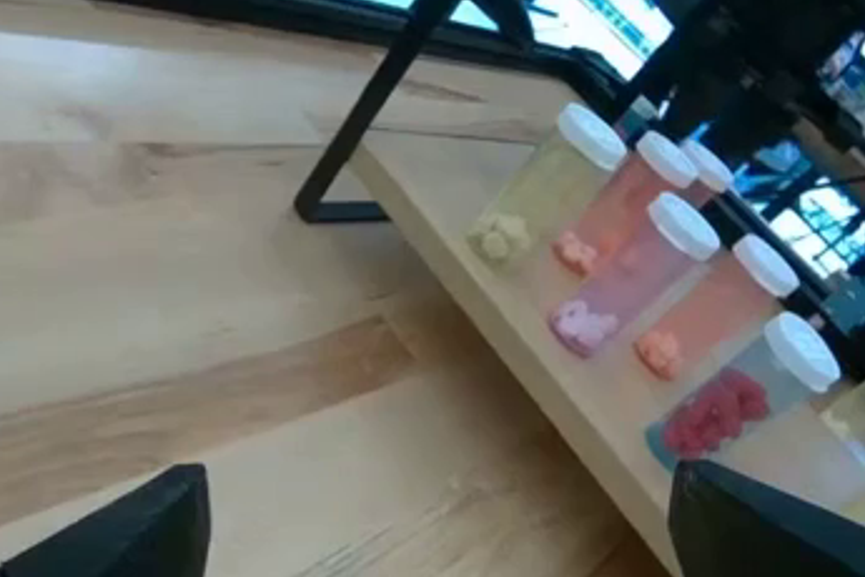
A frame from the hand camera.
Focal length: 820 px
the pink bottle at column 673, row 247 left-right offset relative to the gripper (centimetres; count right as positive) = 9.2
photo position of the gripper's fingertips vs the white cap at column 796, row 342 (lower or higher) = lower
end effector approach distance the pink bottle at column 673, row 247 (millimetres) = 171
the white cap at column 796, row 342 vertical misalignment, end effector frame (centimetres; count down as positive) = 2.7
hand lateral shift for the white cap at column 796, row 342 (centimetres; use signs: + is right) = 12.5
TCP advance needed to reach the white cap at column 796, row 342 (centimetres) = 14.6
